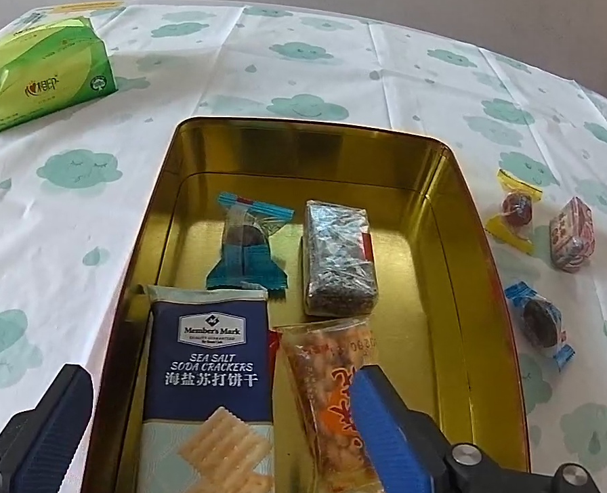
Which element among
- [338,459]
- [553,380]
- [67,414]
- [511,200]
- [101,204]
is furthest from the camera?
[511,200]

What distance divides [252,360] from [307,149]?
14.6 cm

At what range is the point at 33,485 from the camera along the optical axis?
0.060 m

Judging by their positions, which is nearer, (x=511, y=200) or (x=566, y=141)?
(x=511, y=200)

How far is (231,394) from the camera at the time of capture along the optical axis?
16.3cm

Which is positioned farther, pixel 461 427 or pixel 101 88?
pixel 101 88

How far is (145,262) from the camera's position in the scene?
0.191 meters

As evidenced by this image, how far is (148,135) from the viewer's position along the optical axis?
0.307 m

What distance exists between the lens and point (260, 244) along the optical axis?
0.222 m

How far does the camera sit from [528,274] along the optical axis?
0.876ft

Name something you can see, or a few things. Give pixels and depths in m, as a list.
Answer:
- green tissue pack [45,82]: 0.292 m
- blue soda cracker pack [211,336]: 0.178 m
- yellow candy [516,211]: 0.277 m
- dark bar [340,265]: 0.213 m
- orange peanut pack [326,377]: 0.184 m
- pink pack [572,235]: 0.261 m

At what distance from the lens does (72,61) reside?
29.9 cm

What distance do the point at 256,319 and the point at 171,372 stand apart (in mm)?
46

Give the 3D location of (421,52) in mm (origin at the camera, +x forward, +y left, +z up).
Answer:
(470, -157, 239)

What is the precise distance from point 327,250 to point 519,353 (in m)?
0.137

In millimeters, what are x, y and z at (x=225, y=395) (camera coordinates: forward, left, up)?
(162, 31, -61)

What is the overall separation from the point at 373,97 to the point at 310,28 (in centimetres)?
17.1

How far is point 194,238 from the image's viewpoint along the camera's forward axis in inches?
9.82
